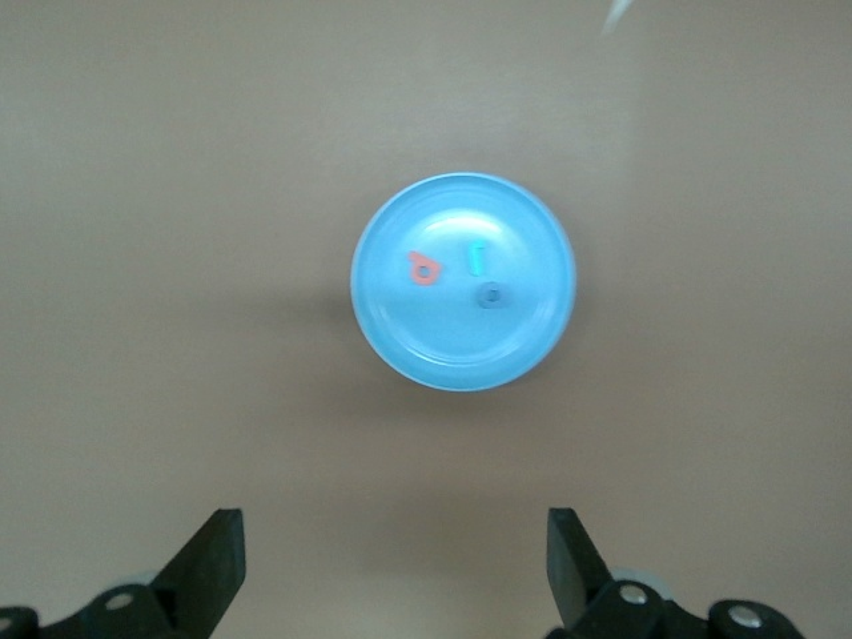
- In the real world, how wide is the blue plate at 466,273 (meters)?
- ~0.199 m
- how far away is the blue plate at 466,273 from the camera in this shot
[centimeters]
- ~47.4 cm
